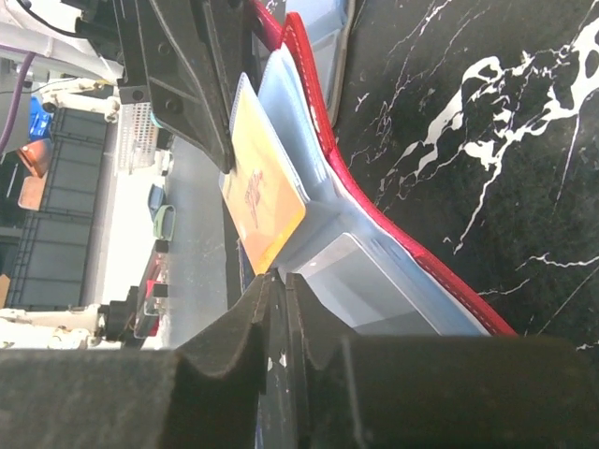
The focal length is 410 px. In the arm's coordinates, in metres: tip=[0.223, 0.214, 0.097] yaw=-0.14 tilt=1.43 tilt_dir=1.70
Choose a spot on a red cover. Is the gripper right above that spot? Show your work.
Red cover: pixel (295, 39)
Spot straight below the gripper: (448, 301)
Gap right in the picture ~ 0.038 m (measured in the arm's xy plane; from this camera angle, the point appears left of the landing spot)
Gap up in the picture ~ 0.077 m
Picture right, in the arm's axes = (cos(yaw), sin(yaw)) = (cos(-0.14), sin(-0.14)) = (0.990, -0.140)
Picture up, in the arm's axes = (-sin(yaw), cos(yaw)) = (0.140, 0.990)
Move = gap right * picture right + gap up * picture up = 0.038 * (0.990, -0.140) + 0.077 * (0.140, 0.990) = (0.048, 0.071) m
Goal = tip + move = (0.223, 0.214) + (0.048, 0.071) = (0.271, 0.285) m
Length of the move = sqrt(0.048**2 + 0.071**2) = 0.086 m
Lined up (within 0.02 m)? 0.086 >= 0.02, so no
